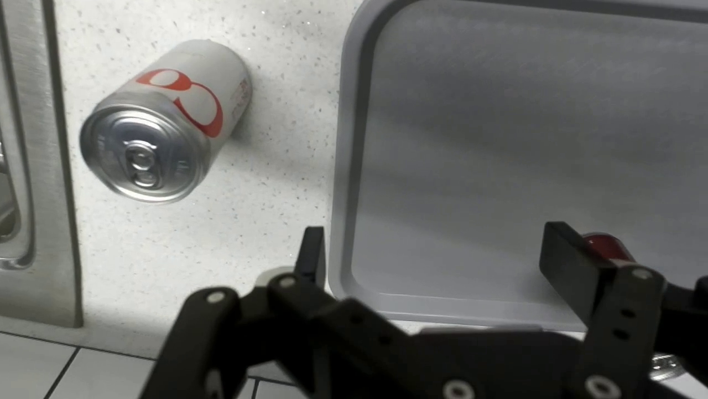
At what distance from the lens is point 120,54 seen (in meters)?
0.264

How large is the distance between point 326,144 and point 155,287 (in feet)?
0.780

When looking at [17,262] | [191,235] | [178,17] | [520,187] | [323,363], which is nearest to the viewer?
[323,363]

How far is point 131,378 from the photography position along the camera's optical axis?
1.470ft

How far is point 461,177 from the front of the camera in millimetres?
314

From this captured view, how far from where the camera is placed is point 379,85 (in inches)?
10.65

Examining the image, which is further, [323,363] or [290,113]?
[290,113]

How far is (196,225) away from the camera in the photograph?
1.150ft

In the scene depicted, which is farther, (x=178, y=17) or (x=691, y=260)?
(x=691, y=260)

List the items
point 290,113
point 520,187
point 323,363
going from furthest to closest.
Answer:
point 520,187 → point 290,113 → point 323,363

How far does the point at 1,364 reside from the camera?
423 mm

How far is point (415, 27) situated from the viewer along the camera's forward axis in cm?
24.9

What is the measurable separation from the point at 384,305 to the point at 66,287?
1.021 ft

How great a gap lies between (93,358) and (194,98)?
1.330 ft

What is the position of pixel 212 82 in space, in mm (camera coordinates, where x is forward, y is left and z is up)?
(216, 78, 60)

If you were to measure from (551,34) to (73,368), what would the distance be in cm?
54.9

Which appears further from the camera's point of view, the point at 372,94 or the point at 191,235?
the point at 191,235

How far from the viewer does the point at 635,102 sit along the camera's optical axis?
10.85 inches

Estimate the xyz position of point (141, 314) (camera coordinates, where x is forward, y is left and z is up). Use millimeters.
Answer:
(423, 226, -125)

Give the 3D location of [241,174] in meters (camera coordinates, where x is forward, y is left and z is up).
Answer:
(0.319, 0.092, 0.016)

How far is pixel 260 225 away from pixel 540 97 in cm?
24.0

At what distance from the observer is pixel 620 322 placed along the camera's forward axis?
0.284 feet

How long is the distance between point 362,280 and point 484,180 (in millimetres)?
150
